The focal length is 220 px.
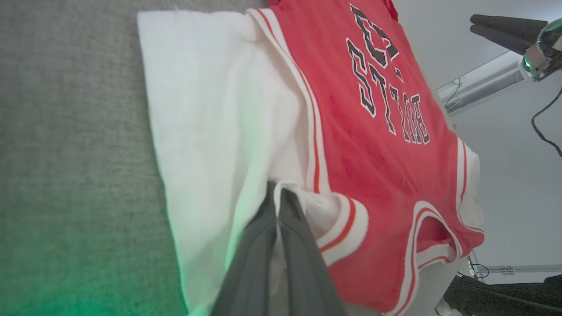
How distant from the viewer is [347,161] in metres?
0.141

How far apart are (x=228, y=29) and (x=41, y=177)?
0.306 feet

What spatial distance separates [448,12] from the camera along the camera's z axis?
707 millimetres

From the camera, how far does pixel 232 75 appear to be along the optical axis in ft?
0.335

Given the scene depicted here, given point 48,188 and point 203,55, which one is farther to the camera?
point 203,55

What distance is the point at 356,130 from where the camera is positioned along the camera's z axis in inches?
6.06

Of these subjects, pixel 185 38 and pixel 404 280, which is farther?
pixel 404 280

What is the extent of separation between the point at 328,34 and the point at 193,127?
5.52 inches

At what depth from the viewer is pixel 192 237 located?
0.078 metres

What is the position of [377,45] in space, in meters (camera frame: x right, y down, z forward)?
(0.108, -0.118, 0.236)

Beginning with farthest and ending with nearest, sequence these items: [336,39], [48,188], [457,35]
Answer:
[457,35] → [336,39] → [48,188]

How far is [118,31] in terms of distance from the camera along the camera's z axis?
0.267ft

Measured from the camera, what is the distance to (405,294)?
139 millimetres

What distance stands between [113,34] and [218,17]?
4.6cm

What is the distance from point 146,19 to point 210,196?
0.254 feet

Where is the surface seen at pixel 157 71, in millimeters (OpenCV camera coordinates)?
(-48, -32, 83)

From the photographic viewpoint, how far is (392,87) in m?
0.233

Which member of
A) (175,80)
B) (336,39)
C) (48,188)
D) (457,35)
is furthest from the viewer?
(457,35)

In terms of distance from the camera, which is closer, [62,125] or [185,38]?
[62,125]

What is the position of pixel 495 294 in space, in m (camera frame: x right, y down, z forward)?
(0.922, 0.605, 0.852)

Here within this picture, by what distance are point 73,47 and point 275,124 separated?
81 mm

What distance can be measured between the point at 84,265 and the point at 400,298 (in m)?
0.168

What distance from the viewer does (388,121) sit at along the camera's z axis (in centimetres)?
20.3
